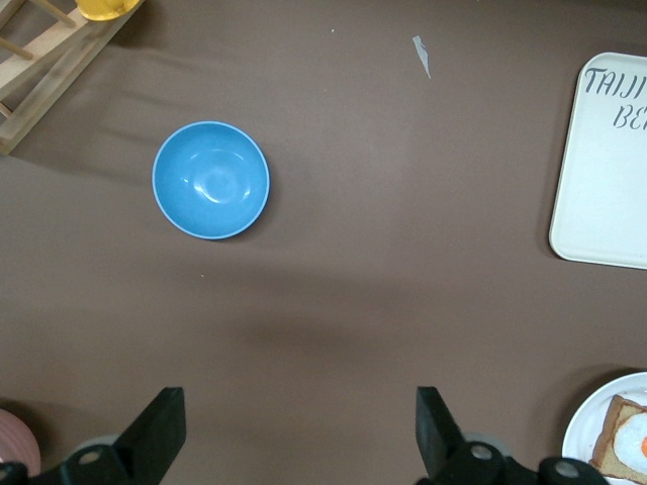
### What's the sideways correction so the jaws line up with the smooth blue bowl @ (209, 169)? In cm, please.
Looks like 13.5 centimetres left.

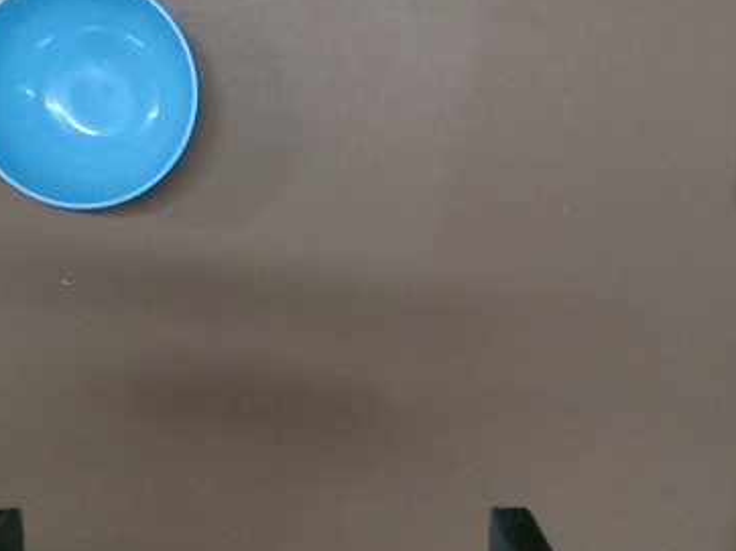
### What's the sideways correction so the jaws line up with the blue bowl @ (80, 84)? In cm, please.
Looks like 13.1 centimetres left.

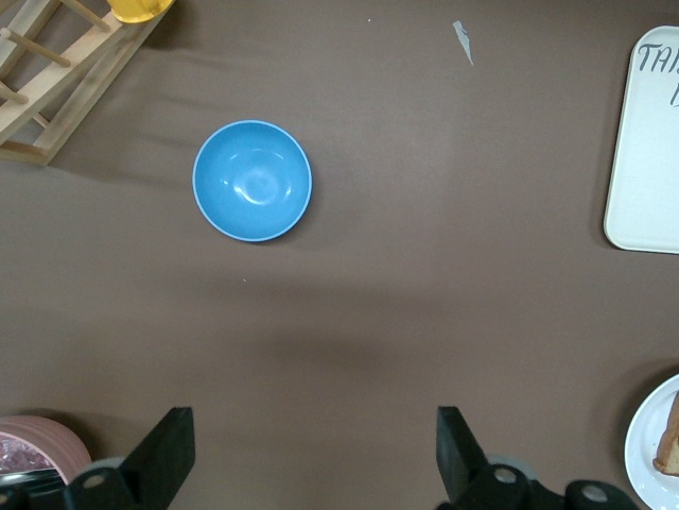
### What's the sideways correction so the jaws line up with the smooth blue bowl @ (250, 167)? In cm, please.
Looks like 10.1 centimetres left.

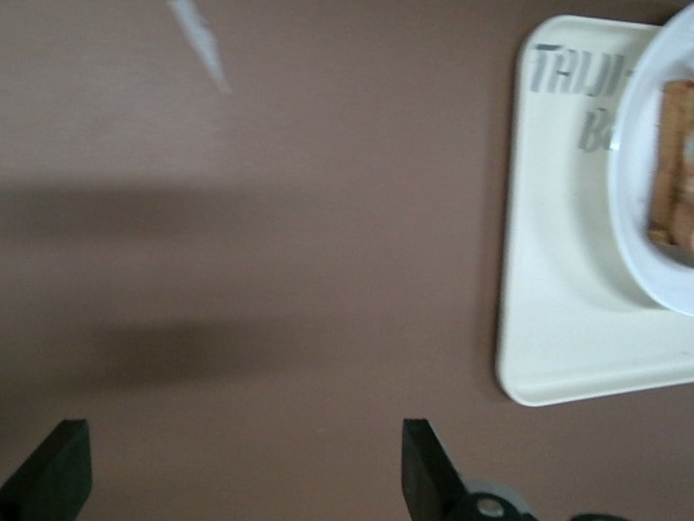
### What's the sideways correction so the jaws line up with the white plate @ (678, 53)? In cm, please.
Looks like 28.9 centimetres right.

